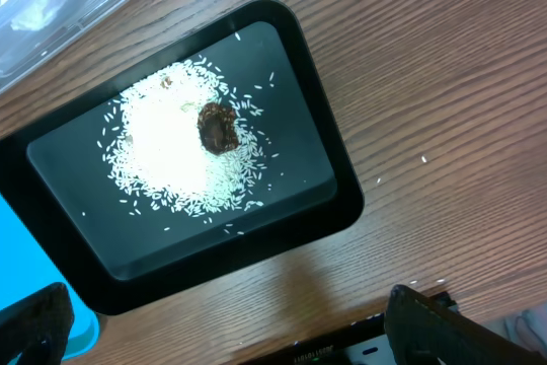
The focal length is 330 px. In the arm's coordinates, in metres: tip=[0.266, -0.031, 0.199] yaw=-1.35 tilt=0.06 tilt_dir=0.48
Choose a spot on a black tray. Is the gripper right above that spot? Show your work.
Black tray: at (127, 263)
Where the gripper would land: (232, 139)
Error right in the image ≈ -0.108 m
Error up in the image ≈ -0.135 m
Image right, in the arm's axes = (cos(yaw), sin(yaw)) = (cos(-1.35), sin(-1.35)) = (0.219, -0.976)
Image up, in the arm's axes = (-sin(yaw), cos(yaw)) = (0.976, 0.219)
Move = error right * image right + error up * image up = -0.108 * (0.219, -0.976) + (-0.135) * (0.976, 0.219) = (-0.155, 0.076) m
New position = tip + move = (0.266, -0.031) + (-0.155, 0.076) = (0.111, 0.045) m
Length of the move = sqrt((-0.155)^2 + 0.076^2) = 0.173 m
Lined up (within 0.02 m)? 0.173 >= 0.02, so no
